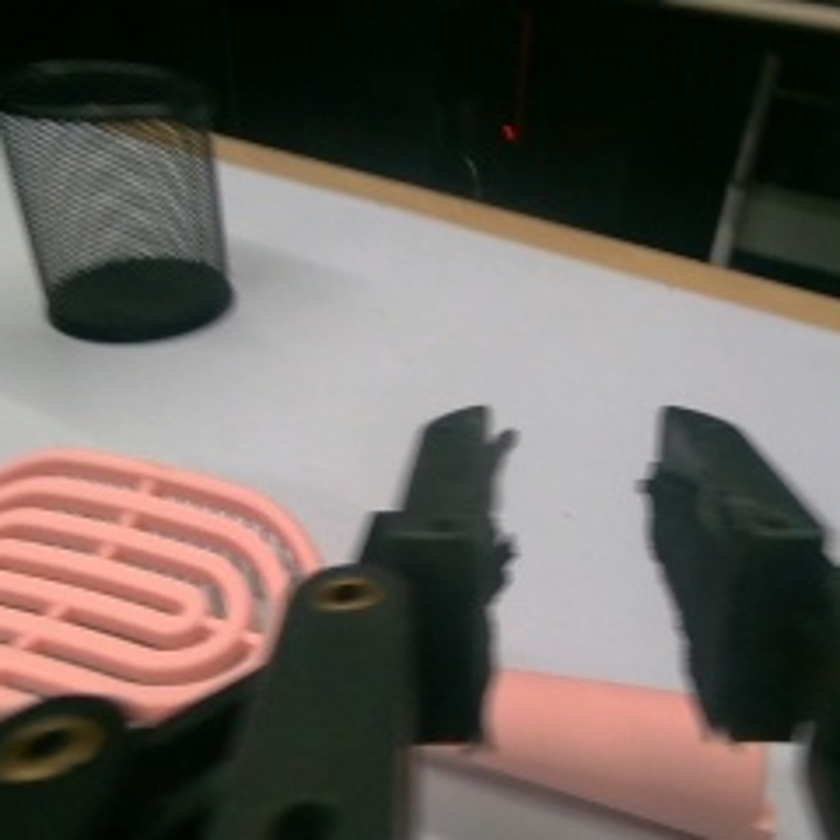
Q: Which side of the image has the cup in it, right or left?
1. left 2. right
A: 1. left
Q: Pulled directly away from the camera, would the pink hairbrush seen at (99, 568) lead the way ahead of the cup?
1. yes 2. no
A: 2. no
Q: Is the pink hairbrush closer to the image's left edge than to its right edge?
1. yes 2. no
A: 1. yes
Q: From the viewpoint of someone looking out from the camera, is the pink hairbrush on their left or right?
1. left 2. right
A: 1. left
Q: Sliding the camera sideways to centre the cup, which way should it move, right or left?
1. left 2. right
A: 1. left
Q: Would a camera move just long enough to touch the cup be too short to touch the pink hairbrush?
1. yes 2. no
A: 2. no
